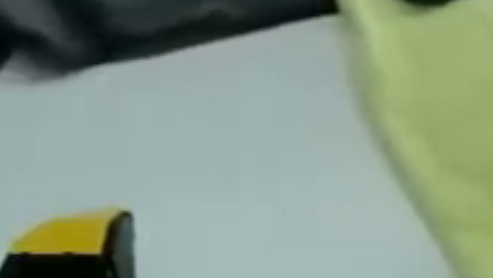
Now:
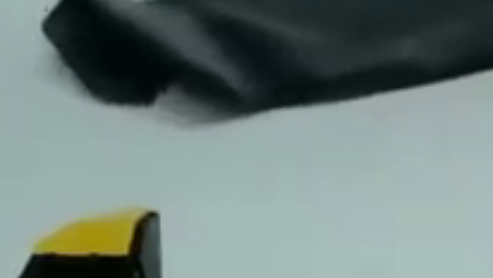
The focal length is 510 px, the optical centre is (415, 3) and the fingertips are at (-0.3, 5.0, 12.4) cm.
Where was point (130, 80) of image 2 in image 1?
out of view
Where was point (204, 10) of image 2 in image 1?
out of view
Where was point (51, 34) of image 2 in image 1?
out of view
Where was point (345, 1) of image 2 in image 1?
out of view
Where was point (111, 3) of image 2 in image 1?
out of view
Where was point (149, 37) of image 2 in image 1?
out of view
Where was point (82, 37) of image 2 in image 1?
out of view
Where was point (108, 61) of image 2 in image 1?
out of view
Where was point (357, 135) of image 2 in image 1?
[168, 89]
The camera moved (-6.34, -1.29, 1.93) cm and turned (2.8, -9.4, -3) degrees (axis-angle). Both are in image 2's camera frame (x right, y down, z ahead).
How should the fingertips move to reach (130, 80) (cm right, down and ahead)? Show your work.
Match in image 1: out of view, so can't triangulate
Depth: about 23.2 cm
Right of the camera: about -14.7 cm
Down from the camera: about 4.0 cm
From the fingertips = (right, down, depth) - fingertips = (-14.7, 4.0, 23.2) - (-0.3, 5.0, 12.4) = (-14.4, -1.0, 10.8) cm
Between the fingers? no
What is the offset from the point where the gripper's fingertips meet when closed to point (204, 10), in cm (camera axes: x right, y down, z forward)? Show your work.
Match in image 1: out of view, so can't triangulate
Depth: about 27.5 cm
Right of the camera: about -12.1 cm
Down from the camera: about 0.4 cm
From the fingertips = (right, down, depth) - fingertips = (-12.1, 0.4, 27.5) - (-0.3, 5.0, 12.4) = (-11.8, -4.6, 15.1) cm
Between the fingers? no
